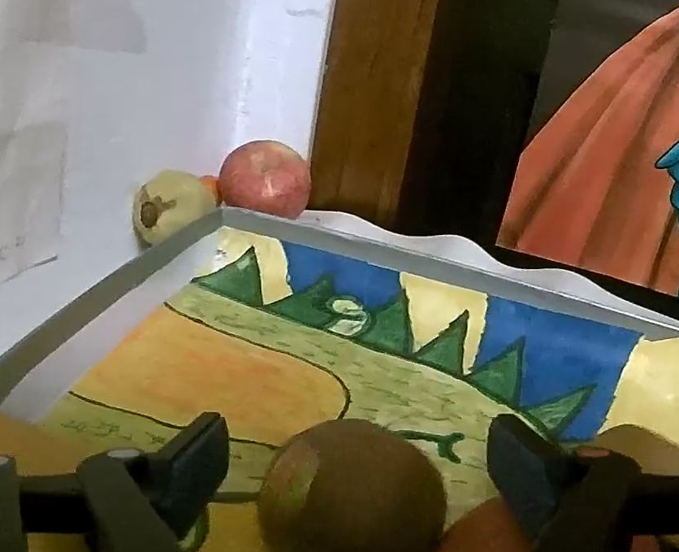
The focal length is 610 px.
> Need to know the nearer one: the painted sheet seen at [272, 366] or the brown kiwi seen at [353, 520].
brown kiwi
> depth from camera for pixel [48, 58]
(Unit: cm) Leave out the unit.
24.6
> Length of the straight line joining the red apple seen at [265, 175] and the white wall seen at [207, 0] in cm? Leave out the unit.
13.0
> camera to the pale fruit seen at [166, 207] distance pls
(Unit: cm) Leave out the unit.
35.6
> How big is the depth gap between pixel [244, 249] and pixel [106, 549] in cm? Leave out the unit.
30.1
> Give me the range from the camera to pixel [55, 24]. (Unit: cm) Leave out the unit.
24.3
> Guess how far the white wall seen at [207, 0] is from the lens. (Unit: cm) Leave out the unit.
37.5
> At what distance from the camera does the red apple seen at [265, 175] appear in cm? Leave out the unit.
40.9
